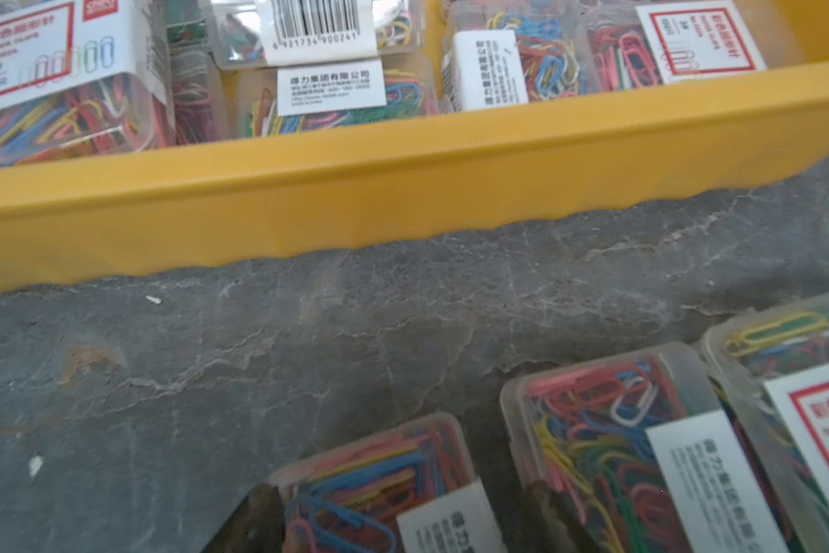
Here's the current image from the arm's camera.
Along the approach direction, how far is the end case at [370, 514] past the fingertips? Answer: Approximately 6 mm.
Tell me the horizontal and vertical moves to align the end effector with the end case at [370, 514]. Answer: 8 mm left, 11 mm down.
